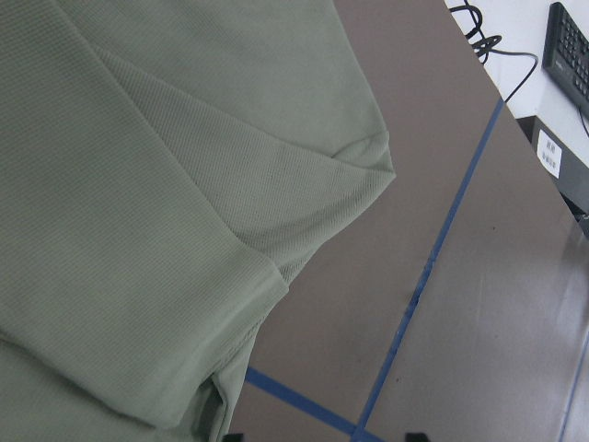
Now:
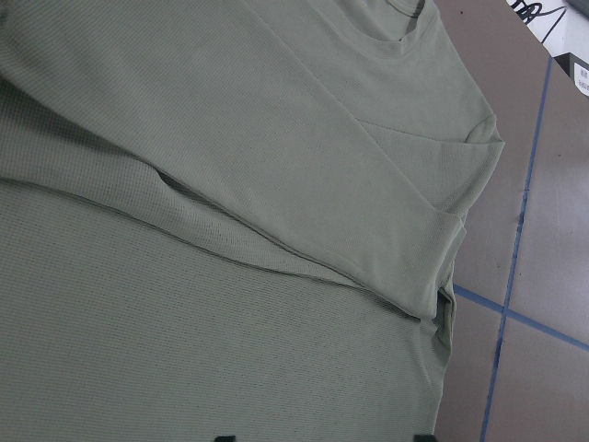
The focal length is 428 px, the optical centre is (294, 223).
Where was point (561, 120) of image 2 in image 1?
[505, 182]
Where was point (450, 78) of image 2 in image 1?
[323, 59]
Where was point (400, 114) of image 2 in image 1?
[205, 72]
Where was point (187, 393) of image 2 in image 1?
out of view
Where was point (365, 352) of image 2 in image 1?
out of view
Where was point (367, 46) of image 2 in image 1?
out of view
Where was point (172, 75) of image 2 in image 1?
out of view
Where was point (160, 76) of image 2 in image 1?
out of view
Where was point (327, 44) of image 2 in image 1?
out of view
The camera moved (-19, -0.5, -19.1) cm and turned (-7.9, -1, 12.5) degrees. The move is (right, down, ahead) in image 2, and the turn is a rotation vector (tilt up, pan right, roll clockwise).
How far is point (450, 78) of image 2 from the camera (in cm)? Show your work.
Match in image 1: (323, 59)
Lens distortion: small
Corrected for the turn = (323, 59) rotated by (7.9, 1, -12.5) degrees = (287, -16)
Parallax in x = 287 − 450 = -163 px
Pixels from centre = 287 − 294 = -7 px
Depth = (focal length × move right − pixels from centre × move ahead) ÷ parallax = (428 × (-19) − (-7) × (-19.1)) ÷ (-163) = (-8132 − 133.7) ÷ (-163) = -8265.7 ÷ (-163) = 50.7 cm
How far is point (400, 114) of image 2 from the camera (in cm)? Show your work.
Match in image 1: (205, 72)
Lens distortion: small
Corrected for the turn = (205, 72) rotated by (7.9, 1, -12.5) degrees = (169, 27)
Parallax in x = 169 − 400 = -231 px
Pixels from centre = 169 − 294 = -125 px
Depth = (focal length × move right − pixels from centre × move ahead) ÷ parallax = (428 × (-19) − (-125) × (-19.1)) ÷ (-231) = (-8132 − 2387.5) ÷ (-231) = -10519.5 ÷ (-231) = 45.5 cm
